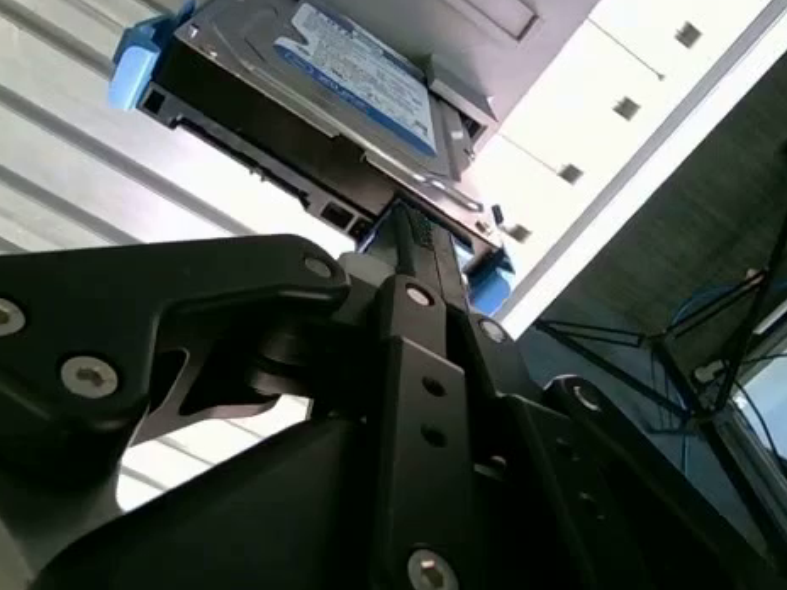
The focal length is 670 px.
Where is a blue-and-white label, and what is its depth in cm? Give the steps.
Location: (341, 56)
Opposite edges: (293, 24), (431, 117)
Apparent size = √((431 - 293)² + (117 - 24)²) = 166 px
Real size ≈ 5.7 cm
Depth = focal length · real size / apparent size = 670 · 5.7 / 166 = 23.0 cm
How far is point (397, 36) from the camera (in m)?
0.295
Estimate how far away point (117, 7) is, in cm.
29.9
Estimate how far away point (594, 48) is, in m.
0.304
